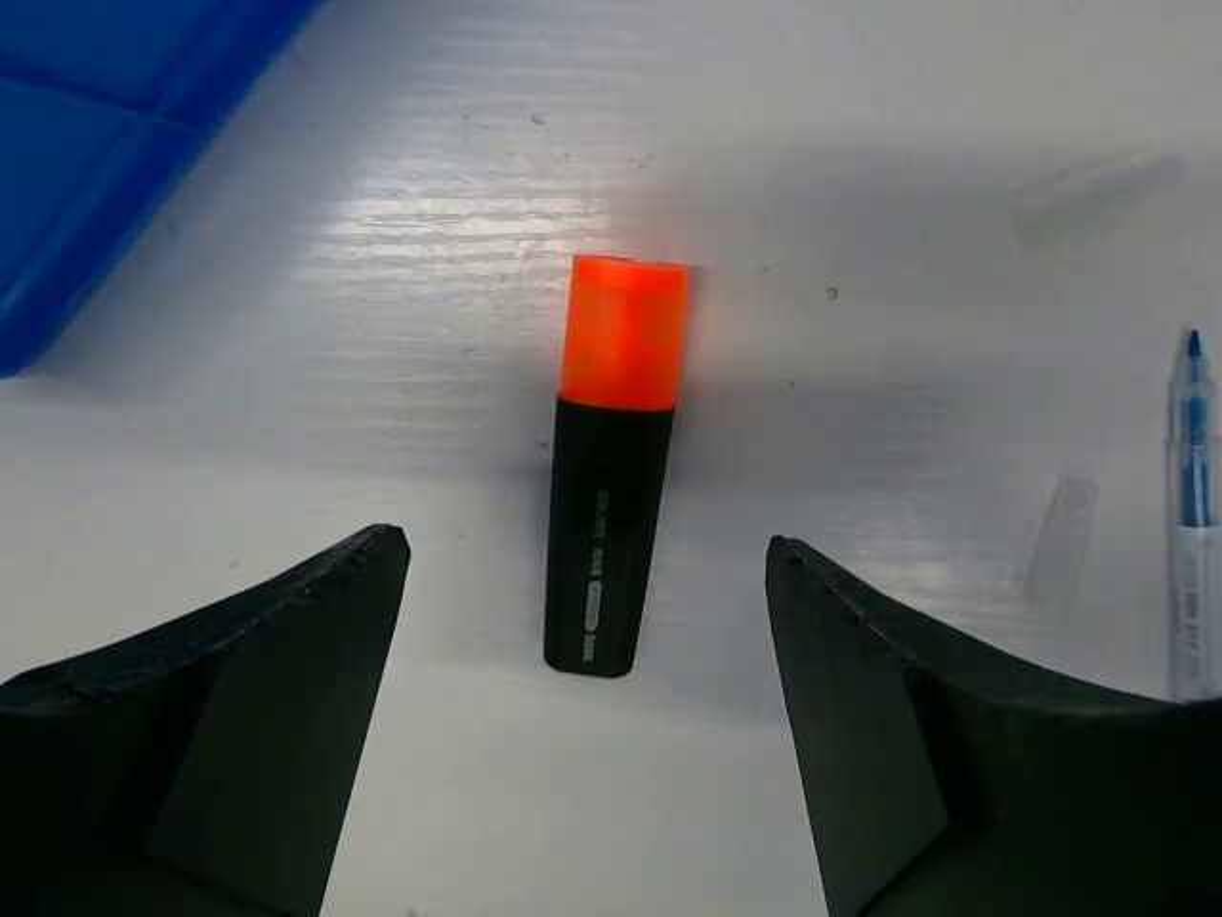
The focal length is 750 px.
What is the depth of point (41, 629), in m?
0.218
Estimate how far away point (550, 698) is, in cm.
21.1
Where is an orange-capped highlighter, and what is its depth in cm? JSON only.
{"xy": [625, 304], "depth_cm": 16.7}
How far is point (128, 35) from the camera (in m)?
0.131
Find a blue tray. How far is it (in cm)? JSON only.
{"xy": [117, 86], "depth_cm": 13.9}
